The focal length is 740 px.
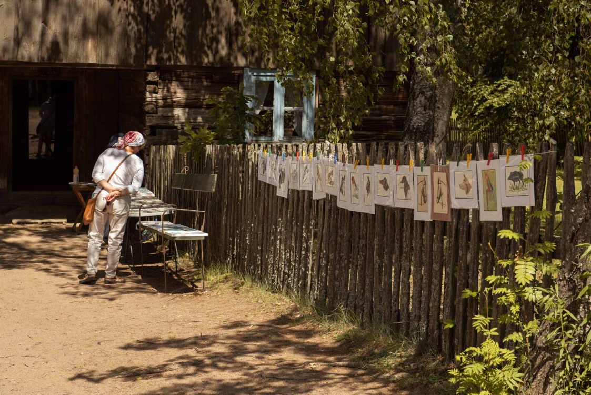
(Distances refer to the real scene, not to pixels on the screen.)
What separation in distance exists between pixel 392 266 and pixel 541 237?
1736 millimetres

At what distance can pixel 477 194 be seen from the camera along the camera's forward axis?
4949mm

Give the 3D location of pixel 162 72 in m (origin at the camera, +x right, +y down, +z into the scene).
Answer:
(-2.34, -2.19, 12.94)

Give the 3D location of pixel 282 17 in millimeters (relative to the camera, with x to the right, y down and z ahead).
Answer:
(-165, -2263, 9242)

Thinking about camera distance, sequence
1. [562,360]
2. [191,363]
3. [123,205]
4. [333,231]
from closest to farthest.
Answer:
[562,360] < [191,363] < [333,231] < [123,205]

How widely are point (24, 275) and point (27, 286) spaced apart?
0.68m

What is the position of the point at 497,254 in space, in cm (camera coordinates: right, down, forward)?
(132, 37, 482)

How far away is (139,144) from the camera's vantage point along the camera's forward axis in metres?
8.87

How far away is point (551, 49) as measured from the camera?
30.5 feet

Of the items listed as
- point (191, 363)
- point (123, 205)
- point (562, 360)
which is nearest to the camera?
point (562, 360)

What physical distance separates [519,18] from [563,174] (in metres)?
5.51

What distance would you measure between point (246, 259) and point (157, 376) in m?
3.44

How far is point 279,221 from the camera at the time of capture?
26.3 ft

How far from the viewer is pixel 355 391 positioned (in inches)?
200

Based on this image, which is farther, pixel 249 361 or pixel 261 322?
pixel 261 322

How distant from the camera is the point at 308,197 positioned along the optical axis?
741 cm

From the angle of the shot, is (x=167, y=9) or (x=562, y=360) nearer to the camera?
(x=562, y=360)

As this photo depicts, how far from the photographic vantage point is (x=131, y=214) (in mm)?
9906

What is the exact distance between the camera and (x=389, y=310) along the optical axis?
602 cm

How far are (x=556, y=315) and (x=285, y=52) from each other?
19.3 feet

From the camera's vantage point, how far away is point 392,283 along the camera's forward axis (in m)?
6.13

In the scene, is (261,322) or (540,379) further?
(261,322)

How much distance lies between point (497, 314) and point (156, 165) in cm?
872
